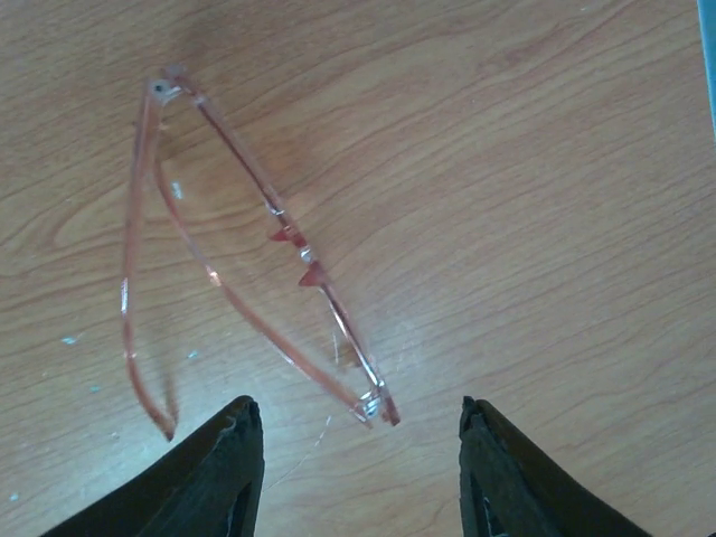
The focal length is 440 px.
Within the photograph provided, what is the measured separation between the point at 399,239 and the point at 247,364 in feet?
0.28

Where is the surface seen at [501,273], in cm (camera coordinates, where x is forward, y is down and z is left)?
(20.7, 0.3, -6.8)

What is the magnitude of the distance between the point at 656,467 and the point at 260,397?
23.7 cm

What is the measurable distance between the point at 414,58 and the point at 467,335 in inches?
4.95

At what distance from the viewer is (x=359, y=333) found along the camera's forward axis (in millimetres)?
199

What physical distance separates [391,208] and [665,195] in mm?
142

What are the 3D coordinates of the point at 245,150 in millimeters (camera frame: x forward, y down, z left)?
(173, -46, 44)

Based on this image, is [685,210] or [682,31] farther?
[685,210]

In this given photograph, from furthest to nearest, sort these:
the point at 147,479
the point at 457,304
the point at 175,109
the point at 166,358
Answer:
the point at 457,304
the point at 166,358
the point at 175,109
the point at 147,479

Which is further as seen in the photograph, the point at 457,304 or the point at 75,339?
the point at 457,304

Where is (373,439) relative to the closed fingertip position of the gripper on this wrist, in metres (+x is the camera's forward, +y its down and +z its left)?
(0.118, 0.052, -0.006)

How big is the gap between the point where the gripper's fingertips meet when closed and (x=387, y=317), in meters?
0.11

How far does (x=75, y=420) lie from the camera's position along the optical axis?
7.20 inches

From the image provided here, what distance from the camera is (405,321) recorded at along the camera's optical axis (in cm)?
20.3

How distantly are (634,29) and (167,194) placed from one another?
21.4 centimetres

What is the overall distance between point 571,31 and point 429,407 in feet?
0.60

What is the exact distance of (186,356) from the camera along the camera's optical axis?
186 mm

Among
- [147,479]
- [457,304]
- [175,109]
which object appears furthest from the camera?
[457,304]

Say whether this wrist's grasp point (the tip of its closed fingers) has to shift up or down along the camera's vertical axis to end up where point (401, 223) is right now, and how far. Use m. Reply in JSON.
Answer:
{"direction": "up", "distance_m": 0.051}

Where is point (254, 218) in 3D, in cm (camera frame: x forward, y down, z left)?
(17.9, -2.0, 4.2)

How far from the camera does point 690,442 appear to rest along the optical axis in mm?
258

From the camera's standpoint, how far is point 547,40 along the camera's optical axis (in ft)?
0.61

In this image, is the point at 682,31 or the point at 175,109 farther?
the point at 682,31

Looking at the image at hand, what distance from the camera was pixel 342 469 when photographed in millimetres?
214

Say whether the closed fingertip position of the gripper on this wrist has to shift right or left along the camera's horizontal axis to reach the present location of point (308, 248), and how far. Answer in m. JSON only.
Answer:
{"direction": "left", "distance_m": 0.022}

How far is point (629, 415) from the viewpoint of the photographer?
24.3cm

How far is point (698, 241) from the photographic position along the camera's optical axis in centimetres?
22.6
